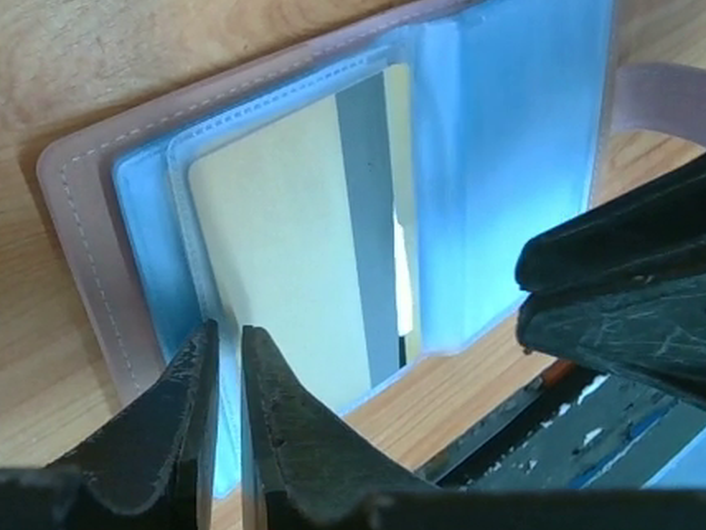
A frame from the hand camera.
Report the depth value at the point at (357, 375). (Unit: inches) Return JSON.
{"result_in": 7.4}
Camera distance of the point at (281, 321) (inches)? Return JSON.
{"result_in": 6.3}
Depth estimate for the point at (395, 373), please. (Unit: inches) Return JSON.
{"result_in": 7.8}
